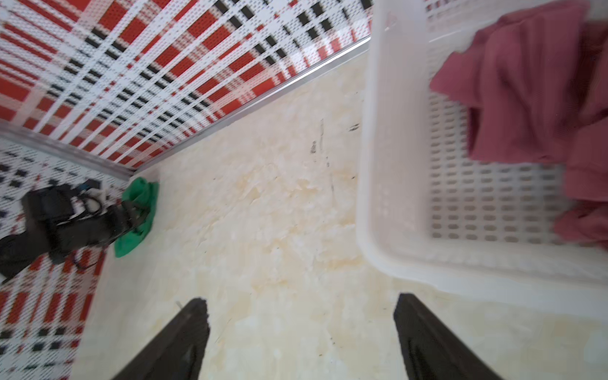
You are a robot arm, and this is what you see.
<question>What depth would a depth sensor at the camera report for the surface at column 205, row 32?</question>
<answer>0.462 m.</answer>
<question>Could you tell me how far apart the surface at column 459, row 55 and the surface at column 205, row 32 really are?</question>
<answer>0.439 m.</answer>
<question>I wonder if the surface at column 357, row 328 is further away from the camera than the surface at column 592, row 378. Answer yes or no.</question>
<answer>Yes.</answer>
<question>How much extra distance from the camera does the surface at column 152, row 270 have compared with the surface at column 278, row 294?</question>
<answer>0.208 m.</answer>
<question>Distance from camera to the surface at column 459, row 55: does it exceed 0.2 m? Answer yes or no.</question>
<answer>Yes.</answer>
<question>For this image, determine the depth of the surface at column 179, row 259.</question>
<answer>0.531 m.</answer>
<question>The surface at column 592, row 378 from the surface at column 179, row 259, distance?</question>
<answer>0.589 m.</answer>
